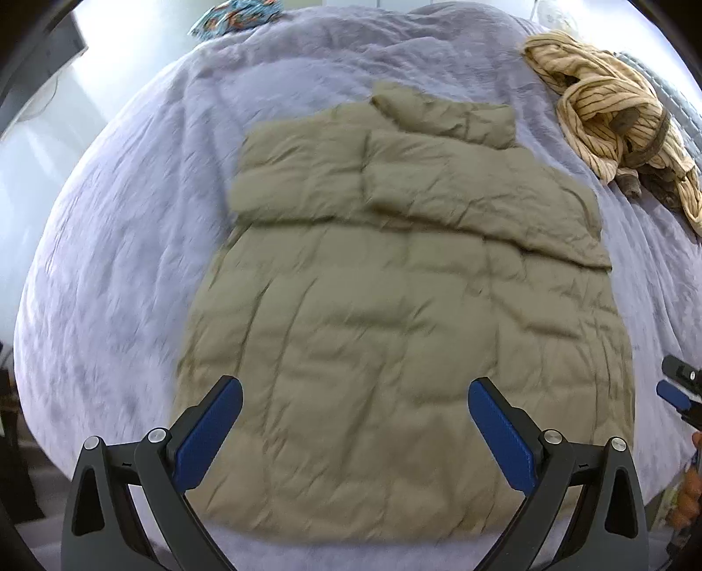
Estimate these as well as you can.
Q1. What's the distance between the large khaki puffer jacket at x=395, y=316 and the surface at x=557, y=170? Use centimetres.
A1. It comes to 37.7 centimetres.

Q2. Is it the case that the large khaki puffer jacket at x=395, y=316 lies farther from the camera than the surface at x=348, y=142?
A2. no

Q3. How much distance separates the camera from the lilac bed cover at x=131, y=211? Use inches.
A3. Maybe 12.7 inches.

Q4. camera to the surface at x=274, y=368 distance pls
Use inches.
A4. Its depth is about 8.9 inches.

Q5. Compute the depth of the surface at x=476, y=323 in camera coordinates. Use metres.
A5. Maybe 0.229 metres.

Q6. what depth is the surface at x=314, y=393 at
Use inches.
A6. Maybe 8.5 inches.

